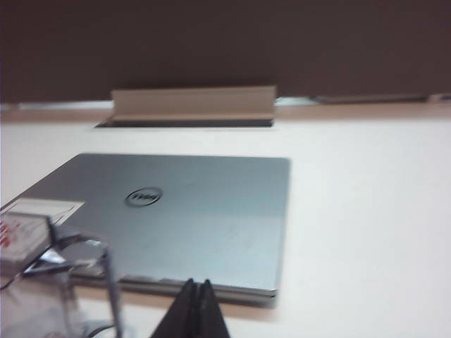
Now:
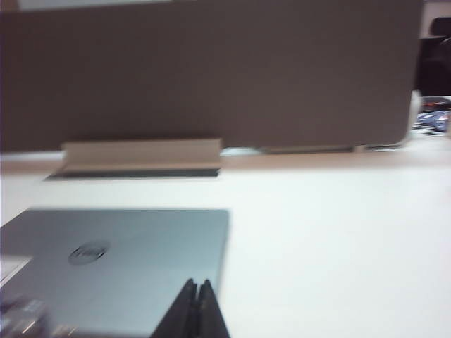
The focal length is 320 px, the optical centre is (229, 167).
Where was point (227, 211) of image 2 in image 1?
[287, 160]
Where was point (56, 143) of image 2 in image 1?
[105, 92]
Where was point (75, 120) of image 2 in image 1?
[123, 66]
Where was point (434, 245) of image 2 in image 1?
out of view
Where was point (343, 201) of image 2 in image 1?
[422, 153]
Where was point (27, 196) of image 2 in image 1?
[79, 142]
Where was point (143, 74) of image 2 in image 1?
[192, 13]
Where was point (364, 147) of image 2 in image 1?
[439, 97]
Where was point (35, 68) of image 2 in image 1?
[81, 10]
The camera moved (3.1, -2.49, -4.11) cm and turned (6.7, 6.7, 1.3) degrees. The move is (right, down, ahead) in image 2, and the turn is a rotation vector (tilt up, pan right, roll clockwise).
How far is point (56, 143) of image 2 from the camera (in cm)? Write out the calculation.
In image 1: (105, 92)
Lens distortion: small
With the camera's turn undone = (105, 92) rotated by (-6.7, -6.7, -1.3) degrees = (61, 131)
Parallax in y = 131 − 143 = -12 px
Pixels from centre = 131 − 167 = -36 px
Depth = (focal length × move down − pixels from centre × move ahead) ÷ parallax = (320 × (-2.49) − (-36) × (-4.11)) ÷ (-12) = (-796.8 − 147.96) ÷ (-12) = -944.76 ÷ (-12) = 78.7 cm
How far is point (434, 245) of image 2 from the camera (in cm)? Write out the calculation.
In image 1: out of view, so can't triangulate
Estimated depth ≈ 40.6 cm
